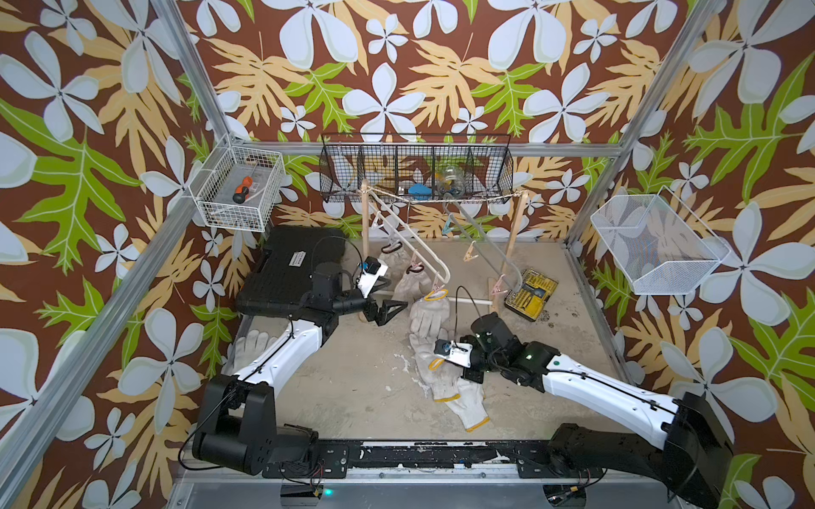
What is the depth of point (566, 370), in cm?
53.9
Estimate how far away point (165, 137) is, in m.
0.707
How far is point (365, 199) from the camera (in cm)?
73.6
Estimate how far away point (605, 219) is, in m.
1.063
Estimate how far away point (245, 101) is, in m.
0.865
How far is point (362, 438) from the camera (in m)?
0.800
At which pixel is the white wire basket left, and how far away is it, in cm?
(239, 186), 81.7 cm
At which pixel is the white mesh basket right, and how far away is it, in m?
(644, 234), 0.887 m
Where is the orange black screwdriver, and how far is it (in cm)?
(242, 192), 81.2 cm
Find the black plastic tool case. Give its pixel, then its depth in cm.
(286, 267), 105.5 cm
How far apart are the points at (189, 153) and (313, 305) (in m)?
0.520
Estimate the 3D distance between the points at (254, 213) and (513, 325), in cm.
82.0
